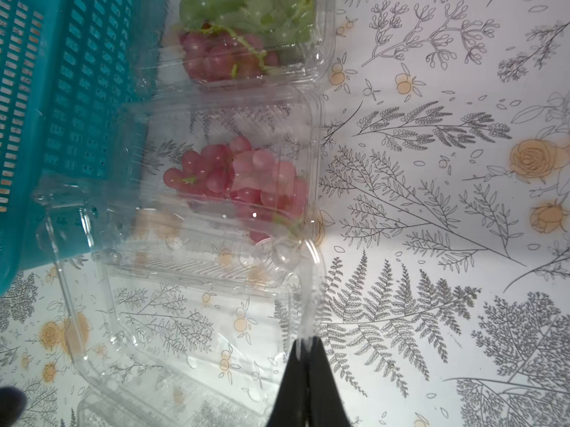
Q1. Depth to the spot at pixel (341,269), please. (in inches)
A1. 7.7 in.

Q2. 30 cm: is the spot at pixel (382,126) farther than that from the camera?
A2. No.

